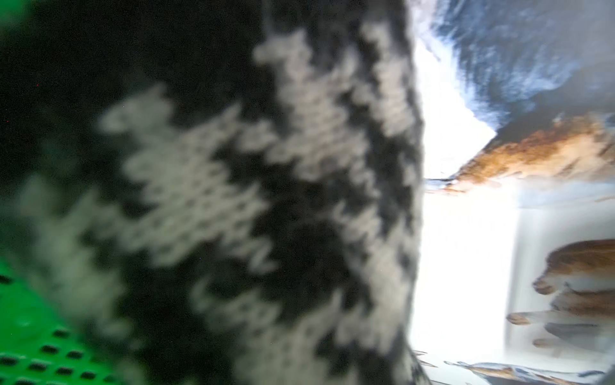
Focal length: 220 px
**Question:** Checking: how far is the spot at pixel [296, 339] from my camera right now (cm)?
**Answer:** Around 6.0 cm

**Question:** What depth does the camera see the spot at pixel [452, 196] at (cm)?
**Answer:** Around 18.3 cm

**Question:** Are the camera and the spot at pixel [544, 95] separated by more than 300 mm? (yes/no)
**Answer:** No

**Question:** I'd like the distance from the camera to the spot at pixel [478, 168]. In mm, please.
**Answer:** Around 158 mm

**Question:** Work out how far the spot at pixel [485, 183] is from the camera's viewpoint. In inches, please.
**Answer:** Around 6.5 in

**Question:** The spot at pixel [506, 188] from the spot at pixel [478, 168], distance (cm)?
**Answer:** Around 3.3 cm

